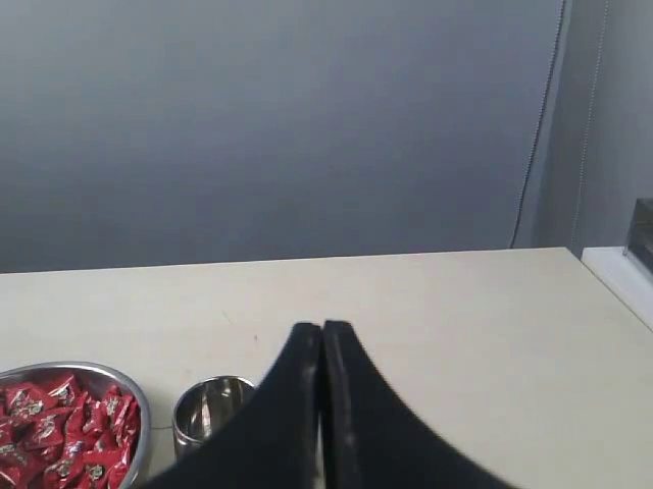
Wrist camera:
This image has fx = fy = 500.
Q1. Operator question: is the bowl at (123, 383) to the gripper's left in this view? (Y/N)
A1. Y

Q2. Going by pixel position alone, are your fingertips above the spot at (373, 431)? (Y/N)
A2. Y

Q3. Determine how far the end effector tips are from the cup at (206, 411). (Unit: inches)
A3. Roughly 13.0 inches

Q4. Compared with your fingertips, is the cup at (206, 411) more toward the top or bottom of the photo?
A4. Bottom

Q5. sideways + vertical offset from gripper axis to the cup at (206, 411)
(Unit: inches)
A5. 3.7 inches to the left / 8.5 inches down

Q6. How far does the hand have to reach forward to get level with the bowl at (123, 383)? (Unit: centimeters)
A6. Roughly 28.7 centimeters

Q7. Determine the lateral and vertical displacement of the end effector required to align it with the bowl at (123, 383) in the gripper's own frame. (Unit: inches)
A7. 7.2 inches to the left / 9.1 inches down

